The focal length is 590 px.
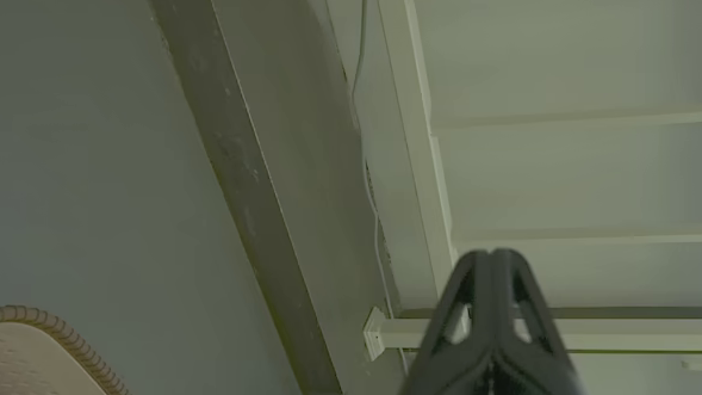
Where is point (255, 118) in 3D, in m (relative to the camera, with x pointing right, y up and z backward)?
(-0.115, 0.098, -0.772)

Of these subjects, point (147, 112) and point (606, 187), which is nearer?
point (147, 112)

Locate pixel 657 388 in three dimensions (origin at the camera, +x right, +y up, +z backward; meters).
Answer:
(0.591, -0.372, -1.030)

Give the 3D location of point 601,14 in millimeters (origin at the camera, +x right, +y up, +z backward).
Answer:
(394, 293, -887)

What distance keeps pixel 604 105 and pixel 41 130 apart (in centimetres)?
80.5

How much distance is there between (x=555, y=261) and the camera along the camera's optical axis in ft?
3.432

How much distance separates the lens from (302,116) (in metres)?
0.881

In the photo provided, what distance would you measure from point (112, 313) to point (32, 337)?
0.231 metres

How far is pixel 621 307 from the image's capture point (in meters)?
1.044

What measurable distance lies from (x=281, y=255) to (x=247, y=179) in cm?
12.0

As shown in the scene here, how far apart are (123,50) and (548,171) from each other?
0.689 meters

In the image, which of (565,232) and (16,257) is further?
(565,232)

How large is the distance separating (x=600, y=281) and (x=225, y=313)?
2.187 feet

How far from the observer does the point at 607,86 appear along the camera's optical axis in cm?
93.6

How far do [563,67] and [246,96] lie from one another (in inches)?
20.59

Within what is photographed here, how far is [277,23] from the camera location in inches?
32.89

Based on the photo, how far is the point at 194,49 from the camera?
733 millimetres

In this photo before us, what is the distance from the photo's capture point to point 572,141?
98.1cm

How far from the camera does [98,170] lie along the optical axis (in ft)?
2.098

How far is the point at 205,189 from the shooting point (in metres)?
0.787
